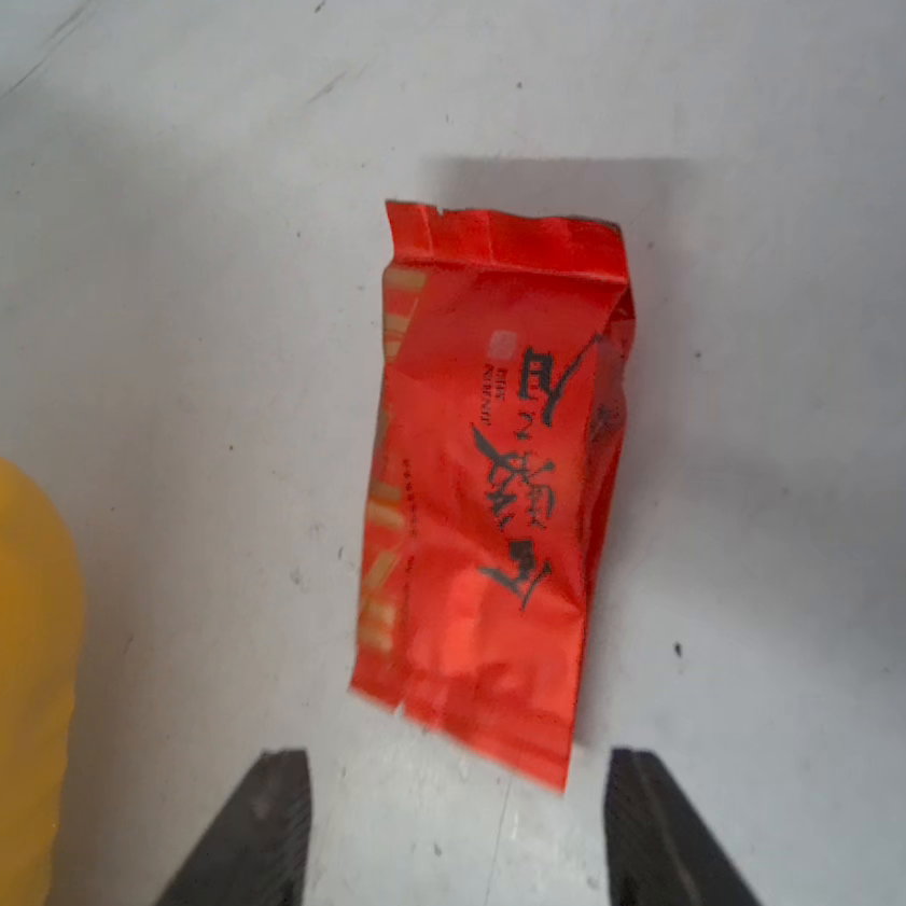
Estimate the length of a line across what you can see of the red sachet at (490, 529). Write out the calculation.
Real size ≈ 10.4 cm
Opposite edges: (474, 748), (515, 216)
Size in the image = sqrt((515 - 474)^2 + (748 - 216)^2) = 534 px
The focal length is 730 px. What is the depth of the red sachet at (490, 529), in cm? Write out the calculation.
Distance = focal length * real size / size in the image = 730 * 10.4 / 534 = 14.2 cm
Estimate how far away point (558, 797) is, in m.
0.15
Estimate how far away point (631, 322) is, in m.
0.14
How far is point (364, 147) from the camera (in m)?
0.18
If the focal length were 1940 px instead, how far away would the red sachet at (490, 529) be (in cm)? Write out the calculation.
Distance = focal length * real size / size in the image = 1940 * 10.4 / 534 = 37.8 cm
